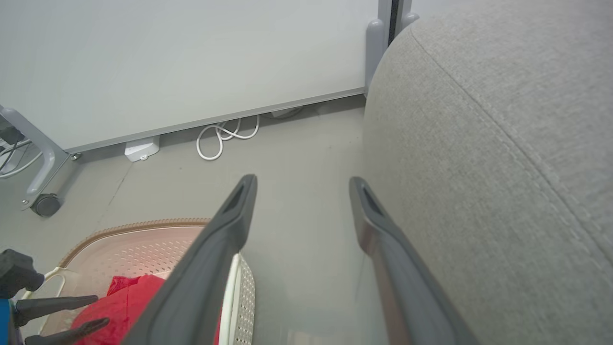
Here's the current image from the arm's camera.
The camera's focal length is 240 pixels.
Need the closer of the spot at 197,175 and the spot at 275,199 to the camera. The spot at 275,199
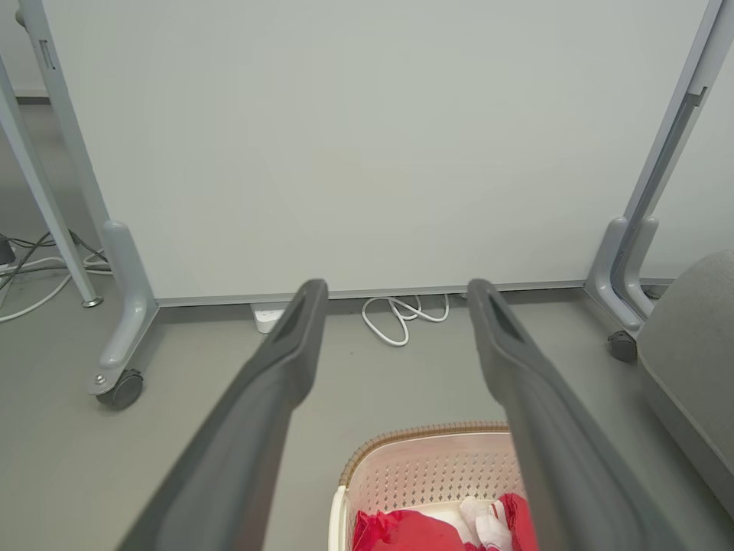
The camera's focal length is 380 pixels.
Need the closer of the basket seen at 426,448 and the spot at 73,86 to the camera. The basket seen at 426,448
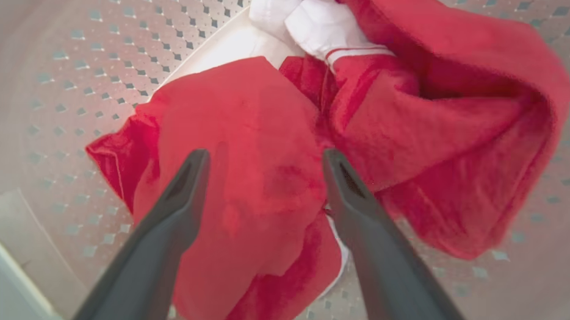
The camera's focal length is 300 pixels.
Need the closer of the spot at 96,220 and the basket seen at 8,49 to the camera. The basket seen at 8,49
